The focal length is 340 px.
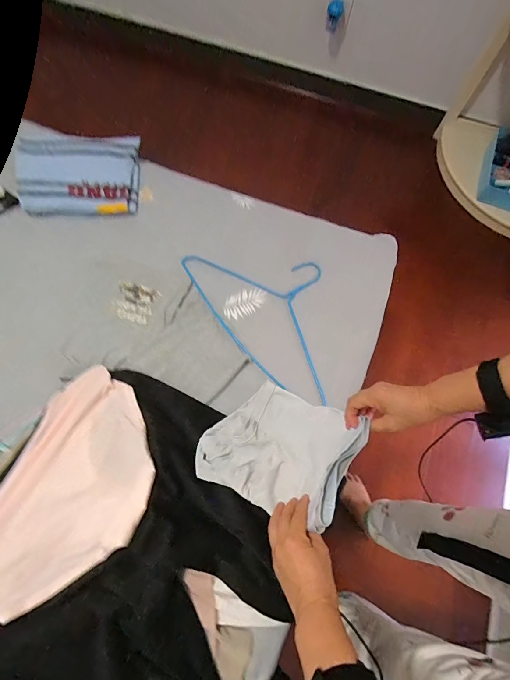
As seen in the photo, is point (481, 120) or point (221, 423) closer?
point (221, 423)

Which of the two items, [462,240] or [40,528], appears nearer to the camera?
[40,528]

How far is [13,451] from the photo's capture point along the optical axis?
0.58 m

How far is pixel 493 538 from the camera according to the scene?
19.23 inches

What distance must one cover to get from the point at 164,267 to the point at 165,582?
22.41 inches

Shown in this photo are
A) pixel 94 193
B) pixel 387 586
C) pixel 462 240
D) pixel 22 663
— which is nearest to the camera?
pixel 22 663

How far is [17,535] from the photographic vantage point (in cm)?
50.5

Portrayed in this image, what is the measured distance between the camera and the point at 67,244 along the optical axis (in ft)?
2.42

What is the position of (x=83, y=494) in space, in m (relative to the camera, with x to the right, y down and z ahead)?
(-0.269, 0.242, 0.534)

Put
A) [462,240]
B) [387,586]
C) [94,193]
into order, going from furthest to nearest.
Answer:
[462,240] > [387,586] > [94,193]

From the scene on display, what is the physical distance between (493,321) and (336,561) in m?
1.24

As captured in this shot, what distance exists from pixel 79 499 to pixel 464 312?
1.67 meters

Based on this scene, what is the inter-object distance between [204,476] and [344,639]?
0.900 ft

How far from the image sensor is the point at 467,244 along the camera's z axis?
1.50 m

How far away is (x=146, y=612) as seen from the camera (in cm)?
49.4

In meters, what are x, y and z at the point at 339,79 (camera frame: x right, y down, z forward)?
(0.407, -1.251, 1.629)

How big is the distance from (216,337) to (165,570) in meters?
0.38

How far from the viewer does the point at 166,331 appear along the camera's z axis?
0.67 meters

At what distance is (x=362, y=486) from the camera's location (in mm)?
1010

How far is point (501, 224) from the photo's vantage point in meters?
1.40

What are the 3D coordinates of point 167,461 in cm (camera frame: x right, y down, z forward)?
(-14.7, 20.3, 56.6)

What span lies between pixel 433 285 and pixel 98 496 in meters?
1.61
